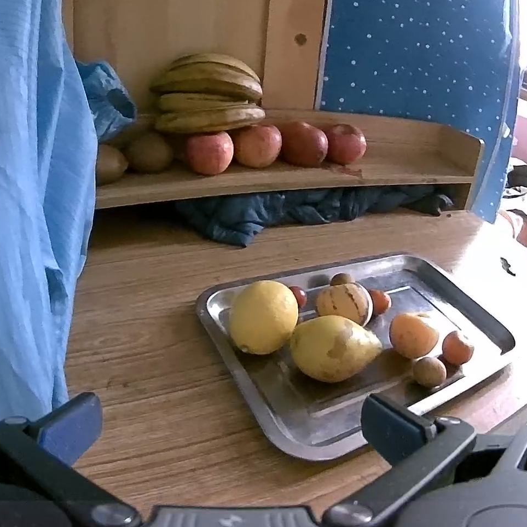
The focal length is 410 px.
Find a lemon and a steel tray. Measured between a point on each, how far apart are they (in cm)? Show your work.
Lemon: at (262, 317), depth: about 30.7 cm
Steel tray: at (311, 418), depth: about 28.1 cm
Offset across the image: about 8.1 cm
Depth offset = 30.7 - 28.1 = 2.6 cm
Distance = sqrt(offset across the image^2 + depth offset^2) = sqrt(8.1^2 + 2.6^2) = 8.5 cm
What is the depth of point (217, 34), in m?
0.459
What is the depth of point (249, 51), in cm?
48.7
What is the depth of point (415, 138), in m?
0.645
